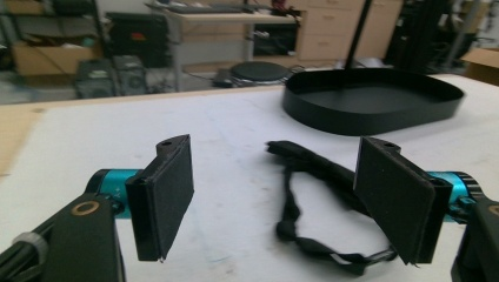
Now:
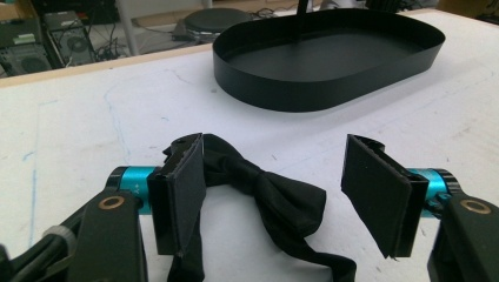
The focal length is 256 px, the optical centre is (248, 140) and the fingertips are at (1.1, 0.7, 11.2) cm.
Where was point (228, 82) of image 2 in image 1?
[296, 110]
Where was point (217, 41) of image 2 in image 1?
[288, 82]
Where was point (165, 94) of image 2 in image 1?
[248, 115]
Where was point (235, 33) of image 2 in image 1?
[299, 78]
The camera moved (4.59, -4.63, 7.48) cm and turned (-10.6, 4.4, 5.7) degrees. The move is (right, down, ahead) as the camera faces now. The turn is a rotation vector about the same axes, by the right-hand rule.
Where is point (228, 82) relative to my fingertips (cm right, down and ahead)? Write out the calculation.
Same point in image 1: (296, 110)
Lens distortion: small
With the camera's turn undone = (296, 110) rotated by (10.6, -4.4, -5.7) degrees = (272, 57)
Parallax in x = 272 - 228 = 44 px
Pixels from centre = 272 - 248 = 24 px
Depth = (focal length * move right - pixels from centre * move ahead) / parallax = (256 * 4.59 - 24 * 7.48) / 44 = (1175.04 - 179.52) / 44 = 995.52 / 44 = 22.6 cm
Right of the camera = (x - centre x) * depth / focal length = (228 - 248) * 22.6 / 256 = -1.8 cm
Down from the camera = (y - centre y) * depth / focal length = (82 - 140) * 22.6 / 256 = -5.1 cm
From the fingertips = (right, down, depth) - fingertips = (-1.8, -5.1, 22.6) - (1.1, 0.7, 11.2) = (-2.9, -5.8, 11.4) cm
If I closed now, would that point be between the fingertips? no
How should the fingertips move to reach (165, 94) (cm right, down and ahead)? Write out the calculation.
Same point in image 1: (248, 115)
Lens distortion: small
With the camera's turn undone = (248, 115) rotated by (10.6, -4.4, -5.7) degrees = (223, 67)
Parallax in x = 223 - 165 = 58 px
Pixels from centre = 223 - 248 = -25 px
Depth = (focal length * move right - pixels from centre * move ahead) / parallax = (256 * 4.59 - (-25) * 7.48) / 58 = (1175.04 - (-187)) / 58 = 1362.04 / 58 = 23.5 cm
Right of the camera = (x - centre x) * depth / focal length = (165 - 248) * 23.5 / 256 = -7.6 cm
Down from the camera = (y - centre y) * depth / focal length = (94 - 140) * 23.5 / 256 = -4.2 cm
From the fingertips = (right, down, depth) - fingertips = (-7.6, -4.2, 23.5) - (1.1, 0.7, 11.2) = (-8.7, -4.9, 12.3) cm
If I closed now, would that point be between the fingertips? no
